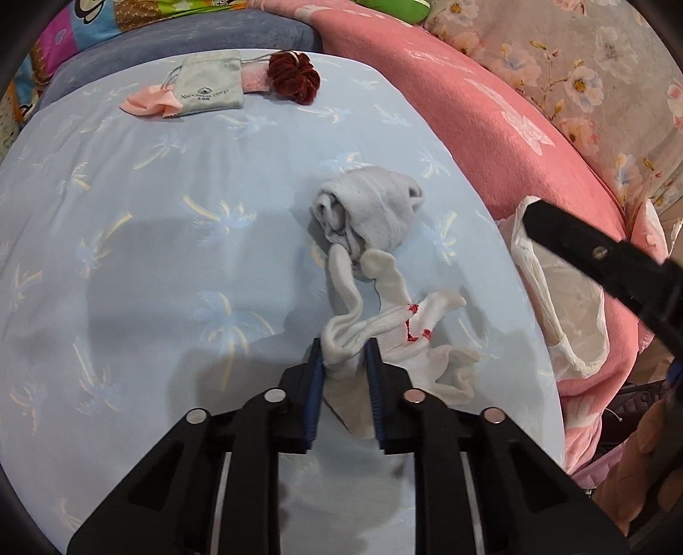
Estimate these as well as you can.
Q1. between the pink blanket near (490, 127) and the spot at (130, 278) which is further from camera
Tell me briefly.
A1. Looks like the pink blanket near (490, 127).

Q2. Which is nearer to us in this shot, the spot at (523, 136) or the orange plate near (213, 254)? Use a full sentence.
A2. This image doesn't seem to have an orange plate in it.

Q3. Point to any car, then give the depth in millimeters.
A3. I can't tell, because I don't see any car.

Q4. Give me the depth of the spot at (403, 459). Tell me briefly.
A4. Roughly 122 millimeters from the viewpoint.

Q5. How far back from the lens is the pale blue bed sheet near (149, 213)? Tell me briefly.
A5. I'd say 132 millimeters.

Q6. Quick one: depth of the grey pouch? Tell me briefly.
A6. Maybe 181 millimeters.

Q7. Report the depth value at the crumpled white sock near (384, 324). Tell me briefly.
A7. The crumpled white sock near (384, 324) sits about 134 millimeters away.

Q8. Looking at this photo, what's the depth of the spot at (541, 350)? Tell me briefly.
A8. The camera is 192 millimeters from the spot at (541, 350).

